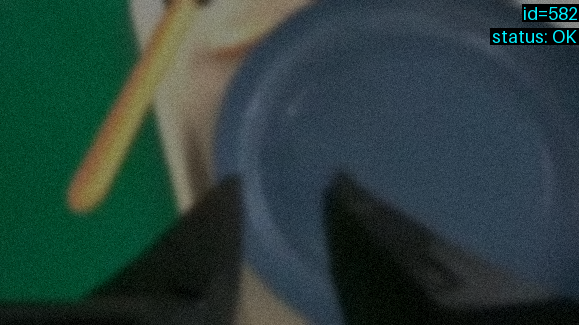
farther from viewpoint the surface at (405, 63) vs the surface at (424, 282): surface at (405, 63)
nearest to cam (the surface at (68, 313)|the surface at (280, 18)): surface at (68, 313)
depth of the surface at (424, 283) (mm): 64
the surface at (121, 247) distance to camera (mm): 331
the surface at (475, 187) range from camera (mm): 315
